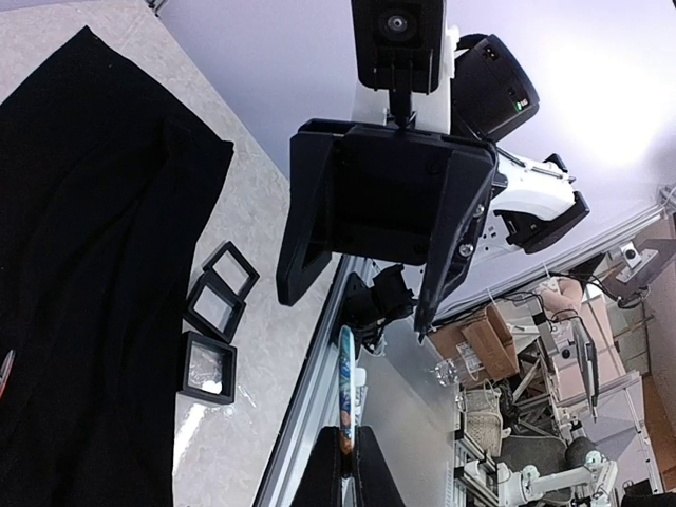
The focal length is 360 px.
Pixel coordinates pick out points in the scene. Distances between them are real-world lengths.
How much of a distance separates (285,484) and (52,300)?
1.117 feet

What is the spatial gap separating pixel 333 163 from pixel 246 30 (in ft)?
2.177

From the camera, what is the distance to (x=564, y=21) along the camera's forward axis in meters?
0.505

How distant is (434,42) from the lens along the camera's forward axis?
12.8cm

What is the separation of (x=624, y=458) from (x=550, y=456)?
2.228 metres

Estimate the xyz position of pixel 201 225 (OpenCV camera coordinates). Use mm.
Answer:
(-179, -33, 469)

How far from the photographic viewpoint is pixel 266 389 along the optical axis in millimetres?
455

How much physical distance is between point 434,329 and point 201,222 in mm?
688

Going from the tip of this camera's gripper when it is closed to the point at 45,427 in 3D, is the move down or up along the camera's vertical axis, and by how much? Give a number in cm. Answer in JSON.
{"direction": "down", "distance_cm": 8.8}

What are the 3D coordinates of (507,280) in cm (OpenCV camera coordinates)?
(42.1, 7.4, 84.4)

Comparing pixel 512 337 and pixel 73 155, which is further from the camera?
pixel 512 337

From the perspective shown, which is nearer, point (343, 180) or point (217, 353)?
point (343, 180)

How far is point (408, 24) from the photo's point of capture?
124 millimetres

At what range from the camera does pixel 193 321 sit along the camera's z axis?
398mm

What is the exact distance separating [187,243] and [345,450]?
0.408 m

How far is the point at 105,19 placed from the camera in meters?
0.463

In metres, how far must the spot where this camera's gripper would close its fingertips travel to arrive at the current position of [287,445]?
0.399

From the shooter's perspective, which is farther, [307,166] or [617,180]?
[617,180]

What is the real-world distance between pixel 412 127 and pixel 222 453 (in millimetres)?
375

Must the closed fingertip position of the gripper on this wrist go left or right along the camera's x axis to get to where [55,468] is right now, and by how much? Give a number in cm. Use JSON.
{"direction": "left", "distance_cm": 21.7}

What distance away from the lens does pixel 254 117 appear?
0.746m

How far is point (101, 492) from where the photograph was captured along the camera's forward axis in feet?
0.699

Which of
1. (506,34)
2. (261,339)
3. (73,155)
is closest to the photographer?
(73,155)

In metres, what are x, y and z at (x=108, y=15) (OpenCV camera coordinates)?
(-0.400, -0.412, 0.471)

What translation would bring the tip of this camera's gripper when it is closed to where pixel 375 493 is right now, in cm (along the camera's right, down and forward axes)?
(0.8, -0.3, -2.9)

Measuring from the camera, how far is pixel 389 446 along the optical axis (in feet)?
1.982

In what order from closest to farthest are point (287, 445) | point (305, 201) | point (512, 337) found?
point (305, 201), point (287, 445), point (512, 337)
